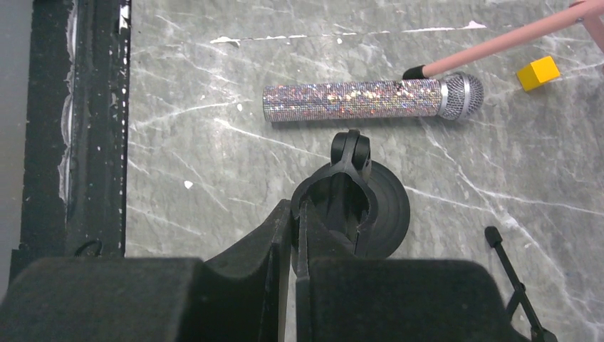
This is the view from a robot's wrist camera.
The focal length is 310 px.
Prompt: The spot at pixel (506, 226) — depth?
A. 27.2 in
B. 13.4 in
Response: B.

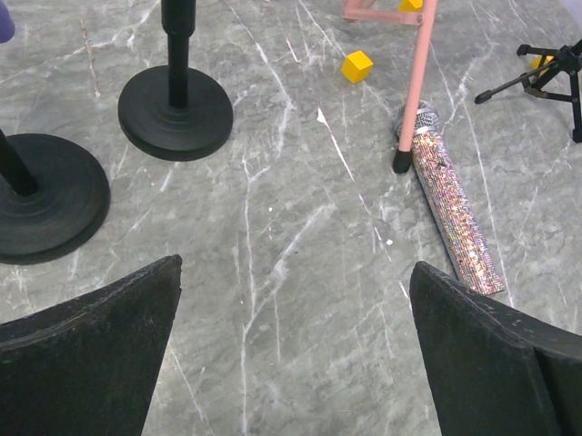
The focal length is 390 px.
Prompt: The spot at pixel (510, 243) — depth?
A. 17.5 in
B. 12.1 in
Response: A.

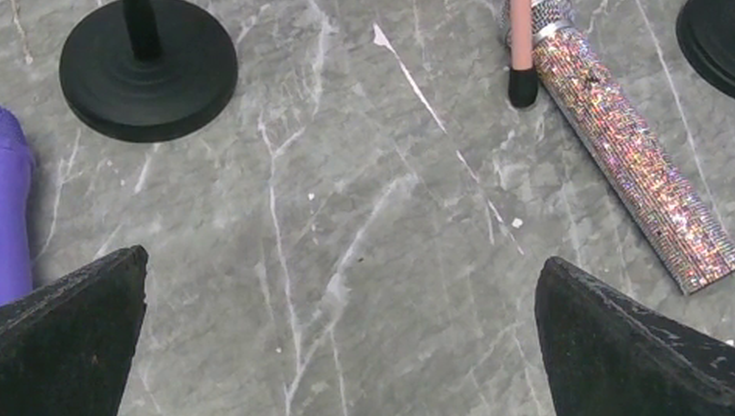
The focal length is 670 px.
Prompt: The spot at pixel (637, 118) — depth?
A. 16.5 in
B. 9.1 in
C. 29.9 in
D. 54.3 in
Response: A.

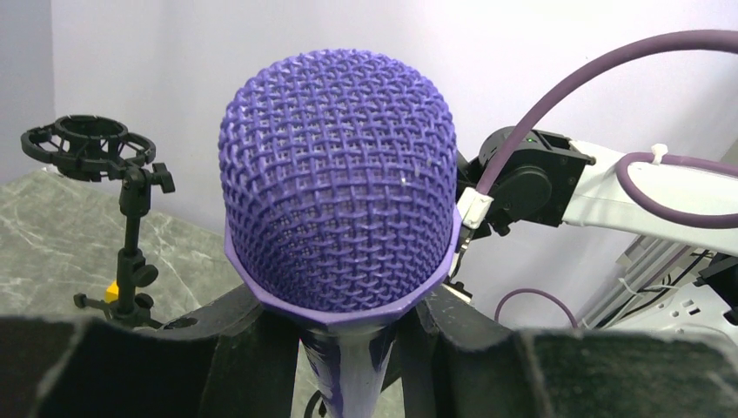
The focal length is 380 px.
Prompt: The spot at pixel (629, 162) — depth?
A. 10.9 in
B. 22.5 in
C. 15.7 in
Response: A.

